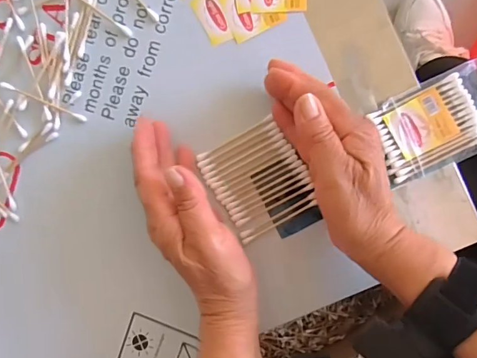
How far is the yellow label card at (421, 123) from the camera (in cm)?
32.1
